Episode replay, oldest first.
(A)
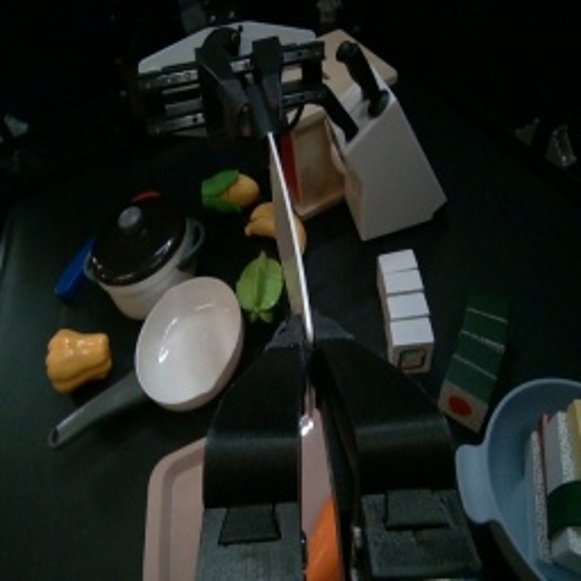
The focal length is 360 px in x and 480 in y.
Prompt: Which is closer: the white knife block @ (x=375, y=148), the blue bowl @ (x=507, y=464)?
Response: blue bowl

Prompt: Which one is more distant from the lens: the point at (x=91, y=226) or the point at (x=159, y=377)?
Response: point at (x=91, y=226)

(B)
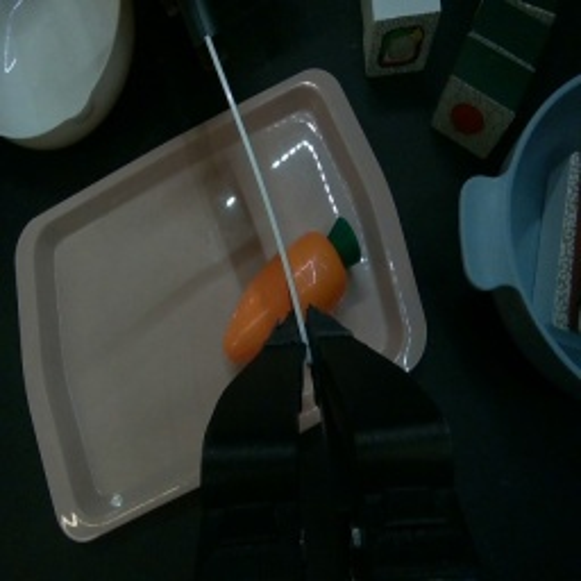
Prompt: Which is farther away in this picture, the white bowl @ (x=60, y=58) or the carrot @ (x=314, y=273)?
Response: white bowl

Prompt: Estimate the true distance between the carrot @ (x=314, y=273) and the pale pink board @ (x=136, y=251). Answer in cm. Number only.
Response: 11.5

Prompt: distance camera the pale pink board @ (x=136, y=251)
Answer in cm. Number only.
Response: 22.0

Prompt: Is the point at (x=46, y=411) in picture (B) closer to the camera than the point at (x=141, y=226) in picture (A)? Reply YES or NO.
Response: YES

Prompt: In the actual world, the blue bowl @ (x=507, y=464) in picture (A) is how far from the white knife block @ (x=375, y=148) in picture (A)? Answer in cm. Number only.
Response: 26.8

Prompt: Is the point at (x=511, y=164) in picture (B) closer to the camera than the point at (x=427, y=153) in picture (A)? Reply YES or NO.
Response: YES

